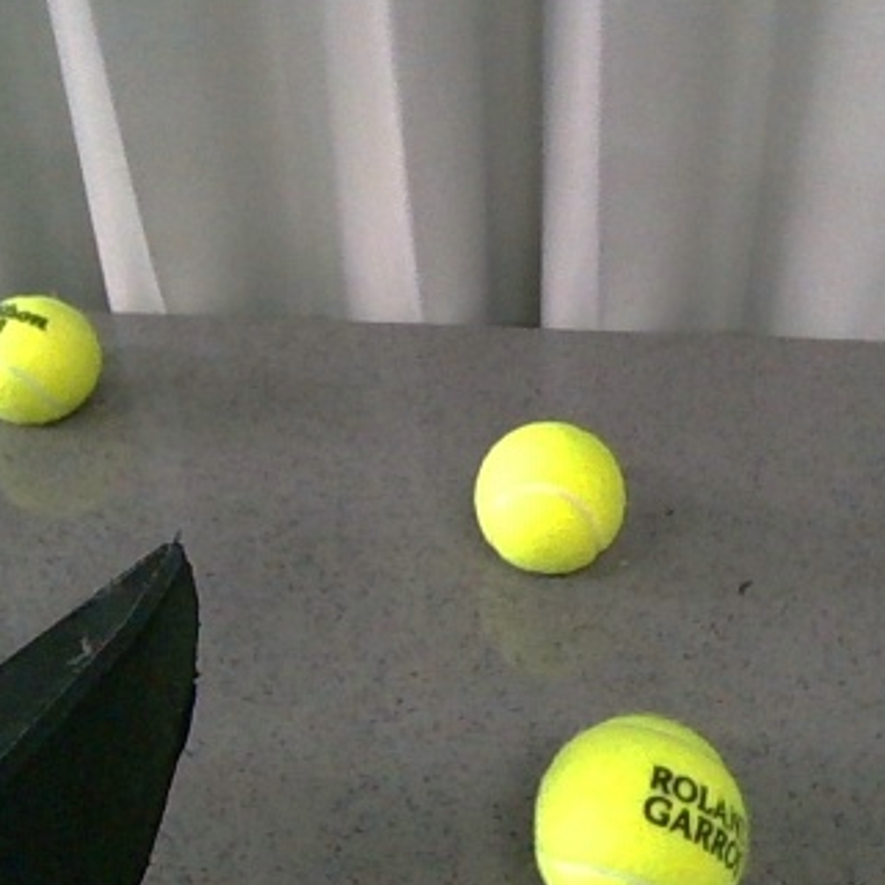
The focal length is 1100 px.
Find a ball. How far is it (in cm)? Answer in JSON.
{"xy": [641, 817], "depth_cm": 33.2}
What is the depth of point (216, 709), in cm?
43.9
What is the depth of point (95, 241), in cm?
73.1
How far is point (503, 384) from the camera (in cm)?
65.5
